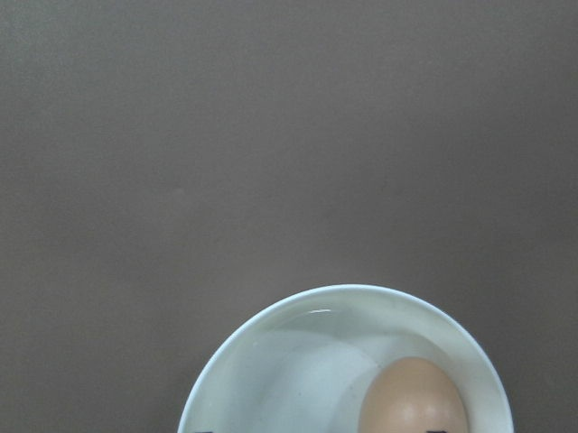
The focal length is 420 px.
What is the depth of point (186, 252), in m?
0.184
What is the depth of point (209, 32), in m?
0.189
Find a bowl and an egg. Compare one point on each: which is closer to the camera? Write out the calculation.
Bowl: pixel (290, 361), depth ≈ 18.2 cm
Egg: pixel (414, 399), depth ≈ 15.8 cm
Compare the depths: 15.8 < 18.2
Answer: egg
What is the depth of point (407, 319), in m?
0.171
